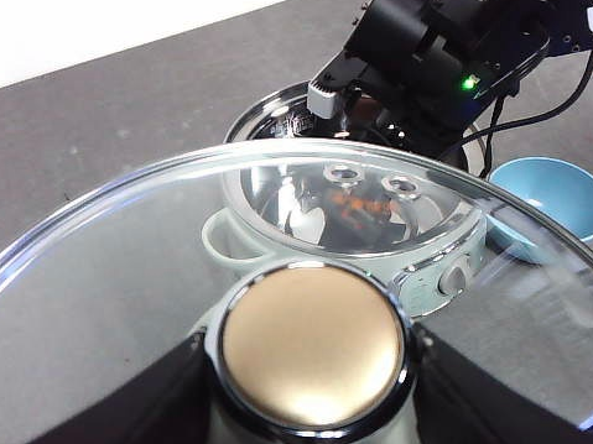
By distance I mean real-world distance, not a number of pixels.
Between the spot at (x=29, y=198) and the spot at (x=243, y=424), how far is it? 65.4 centimetres
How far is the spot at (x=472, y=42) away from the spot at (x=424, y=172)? 20.4 centimetres
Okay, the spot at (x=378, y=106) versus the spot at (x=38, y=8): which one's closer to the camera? The spot at (x=378, y=106)
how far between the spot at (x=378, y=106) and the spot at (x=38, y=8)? 58.7 centimetres
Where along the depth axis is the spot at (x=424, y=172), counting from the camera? 20.6 centimetres
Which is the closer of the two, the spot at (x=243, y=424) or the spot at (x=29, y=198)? The spot at (x=243, y=424)
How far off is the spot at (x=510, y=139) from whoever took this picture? 69.0 centimetres
